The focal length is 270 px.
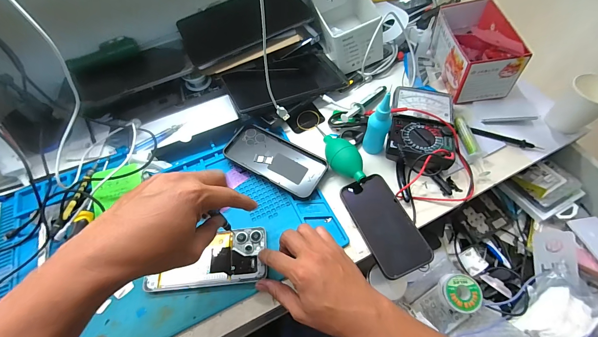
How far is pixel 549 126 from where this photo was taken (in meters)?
0.491

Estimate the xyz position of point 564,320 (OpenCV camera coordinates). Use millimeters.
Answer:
(370, 212, 380)

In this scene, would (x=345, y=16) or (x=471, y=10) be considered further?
(x=345, y=16)

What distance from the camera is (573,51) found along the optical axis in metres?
1.012

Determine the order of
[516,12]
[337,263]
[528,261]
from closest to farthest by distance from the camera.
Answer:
1. [337,263]
2. [528,261]
3. [516,12]

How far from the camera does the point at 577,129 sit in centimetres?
47.3

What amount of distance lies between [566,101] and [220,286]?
641mm

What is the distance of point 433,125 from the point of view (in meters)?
0.453

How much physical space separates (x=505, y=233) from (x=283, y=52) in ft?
1.838

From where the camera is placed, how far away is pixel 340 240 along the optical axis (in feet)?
1.302

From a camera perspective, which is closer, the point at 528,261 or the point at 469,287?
the point at 469,287

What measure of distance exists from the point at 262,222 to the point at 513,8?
4.613 feet

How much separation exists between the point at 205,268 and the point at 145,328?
0.333ft

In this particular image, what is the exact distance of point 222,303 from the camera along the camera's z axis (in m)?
0.363

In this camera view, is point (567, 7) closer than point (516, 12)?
Yes

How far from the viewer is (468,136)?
0.455m

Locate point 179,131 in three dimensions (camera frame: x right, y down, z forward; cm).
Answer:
(-22.0, -6.8, 50.2)

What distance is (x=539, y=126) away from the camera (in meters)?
0.493

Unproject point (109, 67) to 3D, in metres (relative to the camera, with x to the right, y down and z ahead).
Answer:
(-0.397, -0.212, 0.573)

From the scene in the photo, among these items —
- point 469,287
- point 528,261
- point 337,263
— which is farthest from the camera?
point 528,261

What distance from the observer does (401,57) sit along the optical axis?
0.592 metres

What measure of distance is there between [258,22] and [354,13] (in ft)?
0.746
